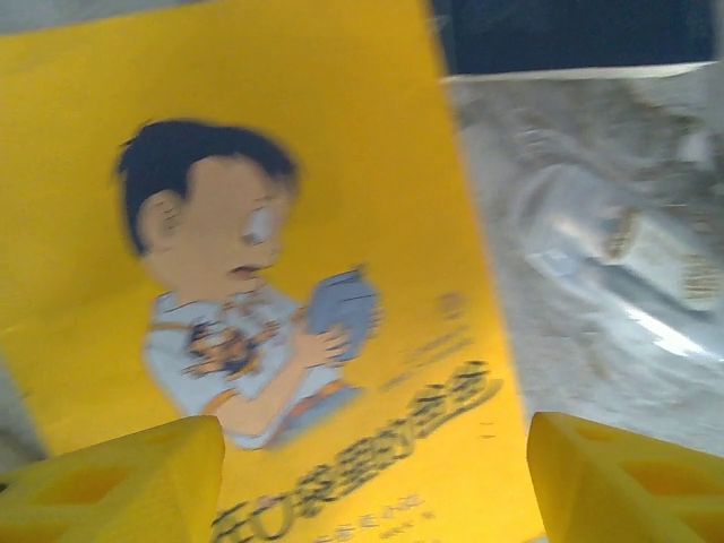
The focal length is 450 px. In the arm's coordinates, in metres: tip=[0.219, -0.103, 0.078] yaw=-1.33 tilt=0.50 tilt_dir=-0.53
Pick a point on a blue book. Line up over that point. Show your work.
Blue book: at (493, 39)
Where the gripper would land: (315, 367)
Error right in the image ~ 0.066 m
Error up in the image ~ 0.111 m
Image right, in the arm's axes = (cos(yaw), sin(yaw)) = (cos(-1.33), sin(-1.33)) = (0.238, -0.971)
Image up, in the arm's axes = (-sin(yaw), cos(yaw)) = (0.971, 0.238)
Move = error right * image right + error up * image up = 0.066 * (0.238, -0.971) + 0.111 * (0.971, 0.238) = (0.123, -0.038) m
New position = tip + move = (0.219, -0.103) + (0.123, -0.038) = (0.342, -0.141) m
Length of the move = sqrt(0.123**2 + (-0.038)**2) = 0.129 m
Already lined up (within 0.02 m)? 0.129 >= 0.02, so no
